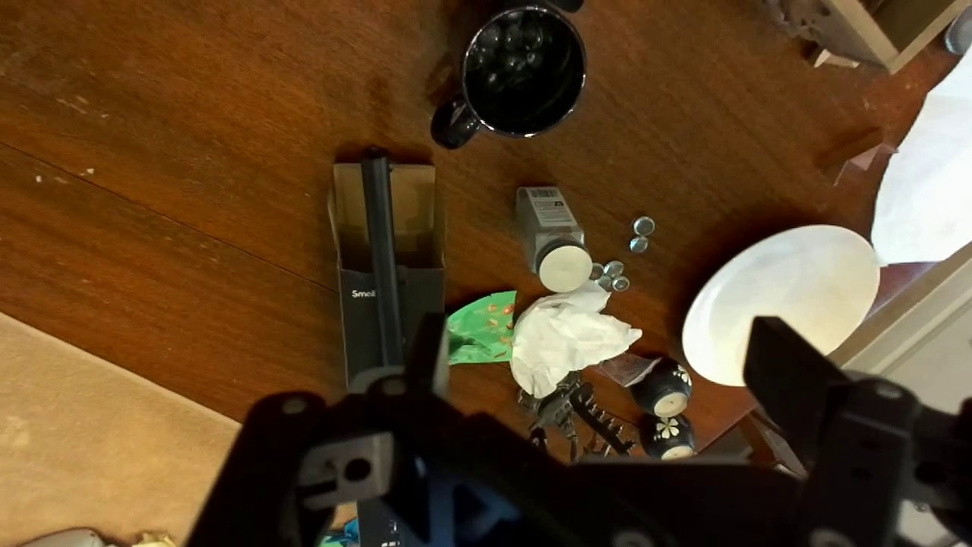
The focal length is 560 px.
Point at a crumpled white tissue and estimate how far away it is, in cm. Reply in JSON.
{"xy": [566, 337], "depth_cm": 58.3}
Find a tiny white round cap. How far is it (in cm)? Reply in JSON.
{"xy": [563, 268], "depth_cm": 43.0}
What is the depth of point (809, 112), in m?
0.51
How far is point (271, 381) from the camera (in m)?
0.59
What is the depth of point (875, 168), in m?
0.55
